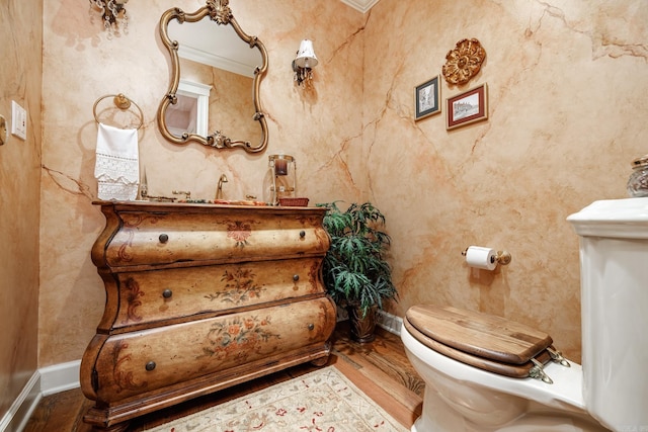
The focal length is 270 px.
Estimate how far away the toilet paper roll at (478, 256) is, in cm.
145.5
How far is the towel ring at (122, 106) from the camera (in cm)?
149.8
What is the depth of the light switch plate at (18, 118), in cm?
111.6
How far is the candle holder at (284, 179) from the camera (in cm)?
197.4
